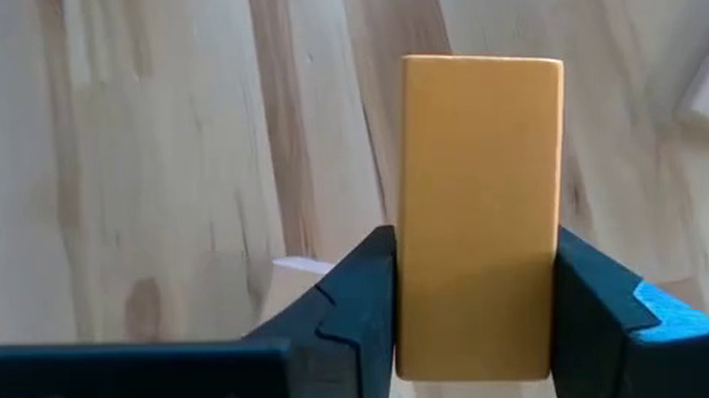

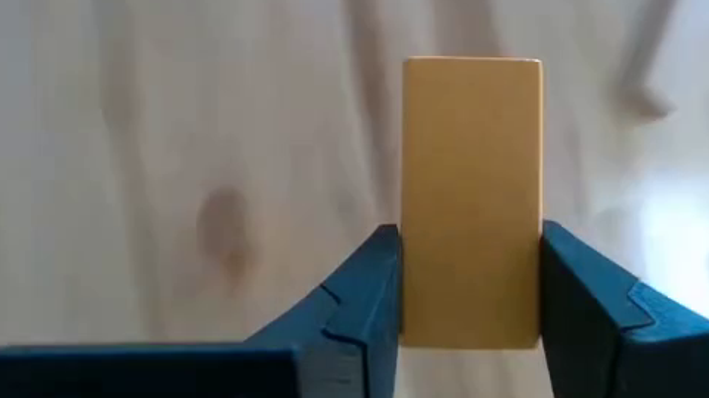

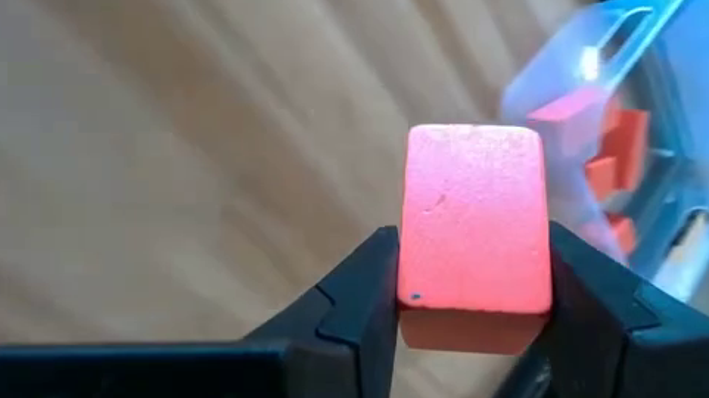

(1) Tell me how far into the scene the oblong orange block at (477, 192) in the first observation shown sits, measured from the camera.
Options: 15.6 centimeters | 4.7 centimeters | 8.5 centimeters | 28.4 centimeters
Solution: 8.5 centimeters
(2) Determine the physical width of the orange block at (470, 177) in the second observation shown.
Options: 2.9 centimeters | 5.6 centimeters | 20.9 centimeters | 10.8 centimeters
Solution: 2.9 centimeters
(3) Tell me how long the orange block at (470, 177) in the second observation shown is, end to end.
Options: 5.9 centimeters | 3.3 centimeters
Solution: 5.9 centimeters
